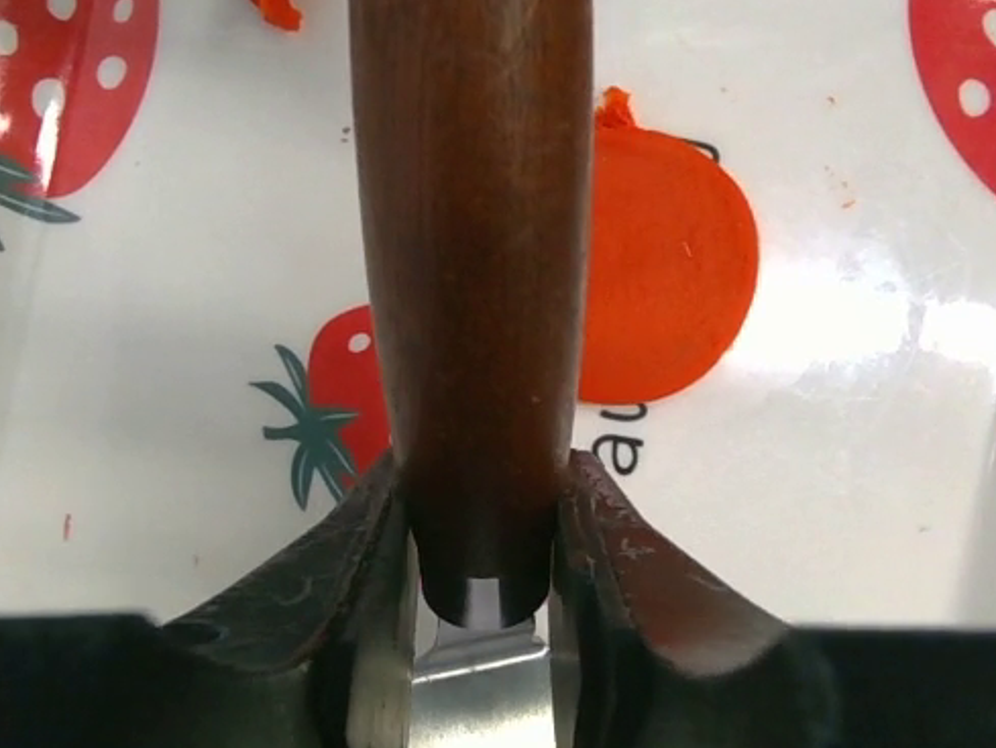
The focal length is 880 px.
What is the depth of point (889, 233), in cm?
19.6
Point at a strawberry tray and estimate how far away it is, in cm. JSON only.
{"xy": [909, 29], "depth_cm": 19.6}
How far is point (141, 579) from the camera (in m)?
0.201
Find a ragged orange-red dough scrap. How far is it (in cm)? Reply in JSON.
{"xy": [675, 223], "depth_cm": 19.5}
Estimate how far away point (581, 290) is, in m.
0.103
